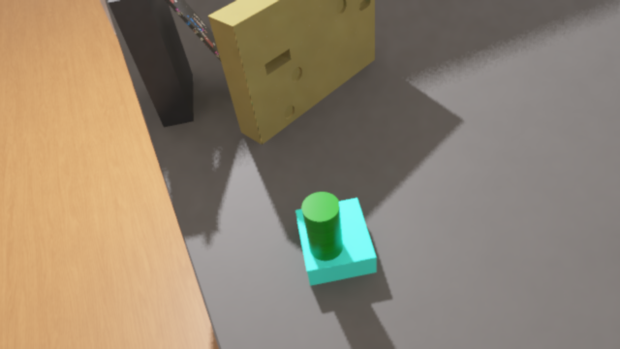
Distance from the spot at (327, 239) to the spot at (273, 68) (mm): 212 millimetres
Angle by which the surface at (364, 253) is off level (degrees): 1°
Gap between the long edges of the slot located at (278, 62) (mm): 13 millimetres
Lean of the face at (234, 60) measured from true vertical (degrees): 0°
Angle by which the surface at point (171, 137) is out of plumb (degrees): 90°
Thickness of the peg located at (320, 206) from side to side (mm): 29 millimetres
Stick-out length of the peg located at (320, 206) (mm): 53 millimetres
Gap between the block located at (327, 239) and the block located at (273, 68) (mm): 125 millimetres
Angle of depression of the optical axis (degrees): 46°
